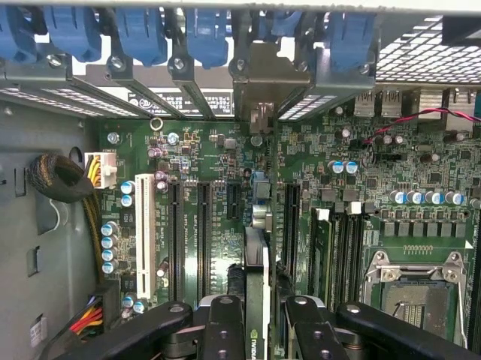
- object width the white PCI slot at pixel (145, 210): 1.2 cm
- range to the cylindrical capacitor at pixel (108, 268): 20.7 cm
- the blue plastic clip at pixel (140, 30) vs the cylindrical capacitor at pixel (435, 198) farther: the cylindrical capacitor
